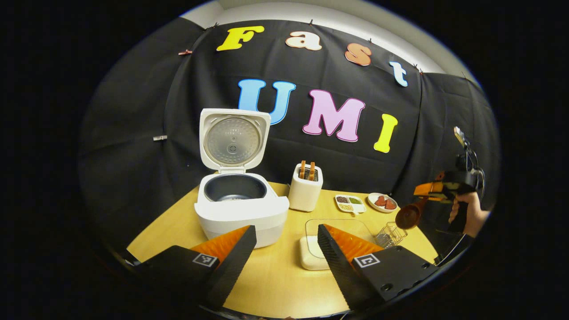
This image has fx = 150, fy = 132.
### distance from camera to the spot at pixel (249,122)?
Looks like 447 millimeters.

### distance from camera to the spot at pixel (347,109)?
Looks like 716 millimeters.

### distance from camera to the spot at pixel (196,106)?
Looks like 685 millimeters.

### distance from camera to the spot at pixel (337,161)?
Looks like 817 millimeters.

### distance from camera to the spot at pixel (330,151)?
Looks like 803 millimeters.

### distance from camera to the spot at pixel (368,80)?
Looks like 641 millimeters.

